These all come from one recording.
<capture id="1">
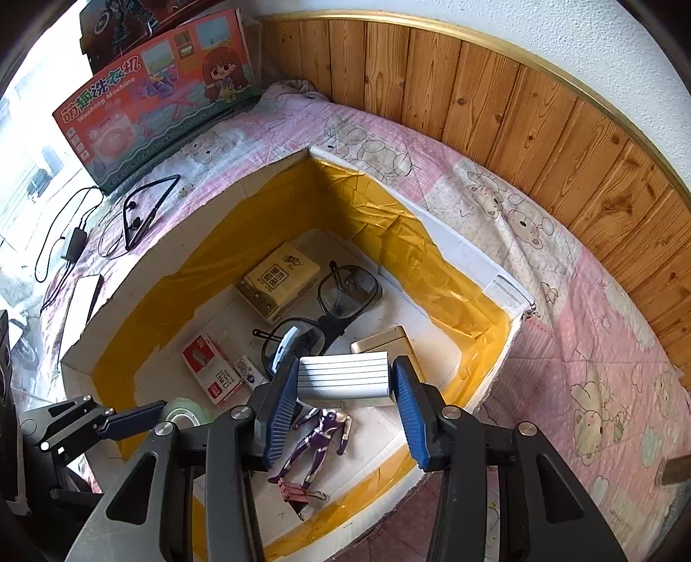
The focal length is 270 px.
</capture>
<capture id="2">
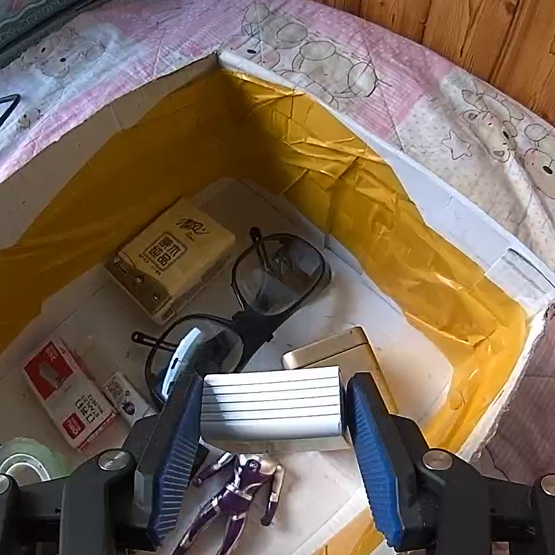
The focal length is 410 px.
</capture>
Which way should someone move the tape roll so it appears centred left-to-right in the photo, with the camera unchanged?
Right
